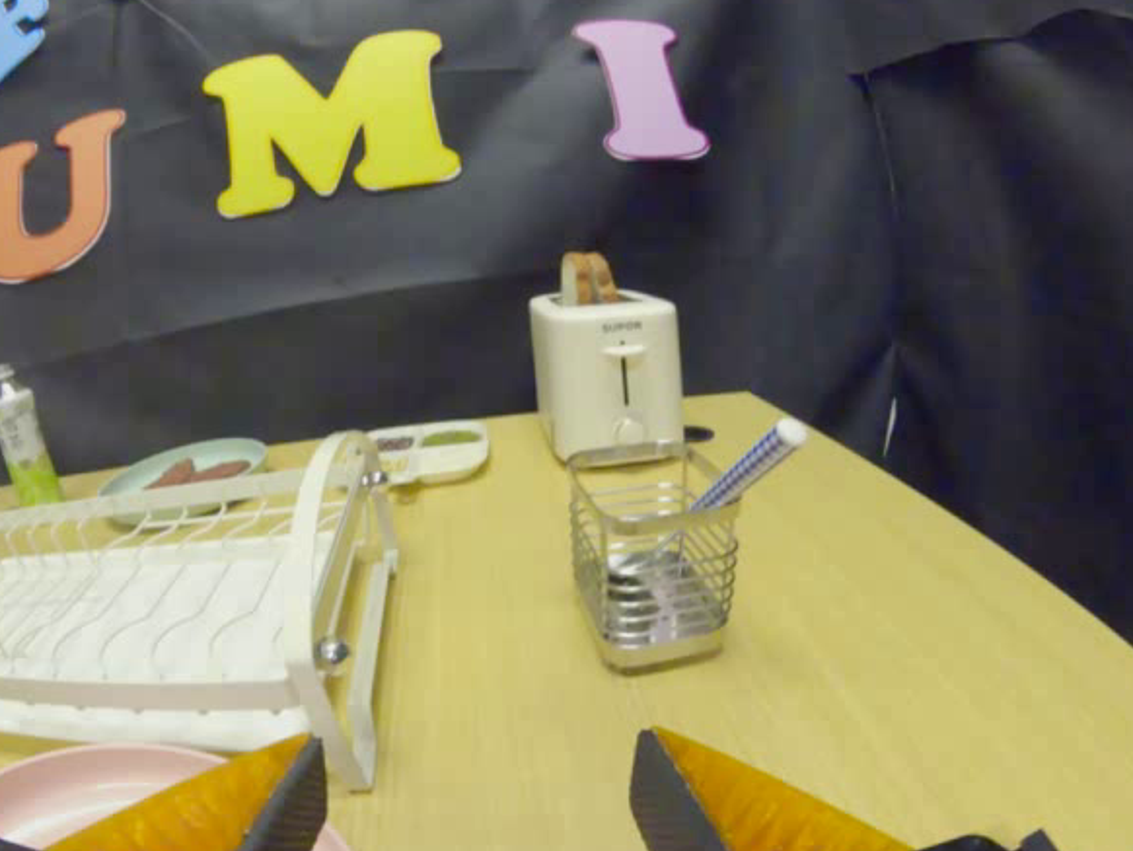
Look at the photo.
<question>How wide does the white toaster measure?
(A) 12.9 centimeters
(B) 22.7 centimeters
(C) 40.1 centimeters
(D) 70.6 centimeters</question>
<answer>A</answer>
<question>Say the depth of the white toaster.
(A) 51.5 centimeters
(B) 32.0 centimeters
(C) 19.9 centimeters</question>
<answer>A</answer>
<question>Depth estimate for the round pale pink plate, please.
(A) 42.2 centimeters
(B) 22.1 centimeters</question>
<answer>B</answer>
<question>How far is the metal basket located at [657, 552] away from the round pale pink plate located at [59, 791]?
(A) 71.6 centimeters
(B) 7.2 centimeters
(C) 33.4 centimeters
(D) 15.5 centimeters</question>
<answer>C</answer>
